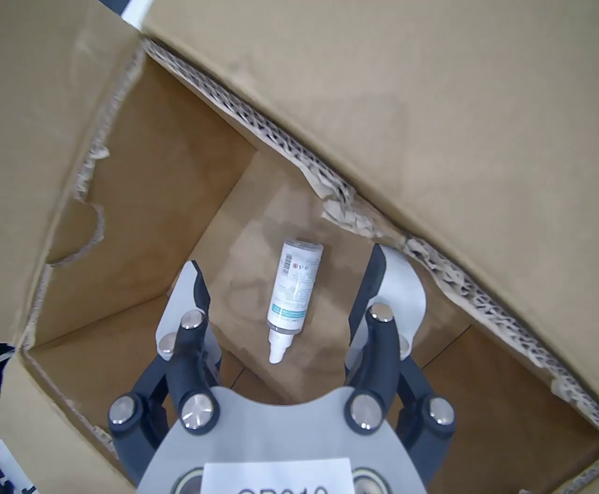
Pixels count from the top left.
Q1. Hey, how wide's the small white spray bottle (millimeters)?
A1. 38 mm

